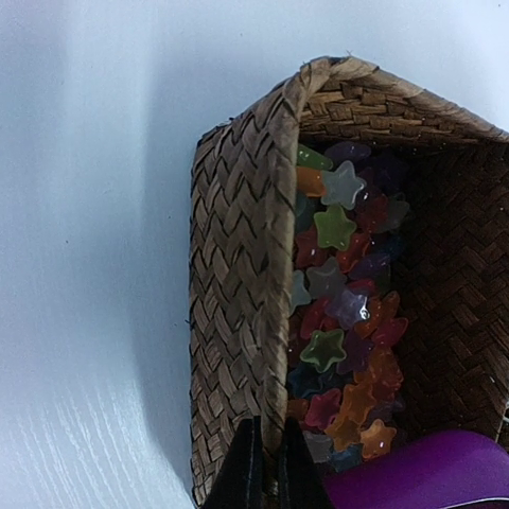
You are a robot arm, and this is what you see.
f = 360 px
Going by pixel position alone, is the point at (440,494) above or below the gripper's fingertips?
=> below
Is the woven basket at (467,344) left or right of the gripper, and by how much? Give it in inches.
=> right: 3.4
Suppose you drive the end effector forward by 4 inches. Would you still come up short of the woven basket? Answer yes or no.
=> no
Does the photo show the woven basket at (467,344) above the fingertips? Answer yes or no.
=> yes
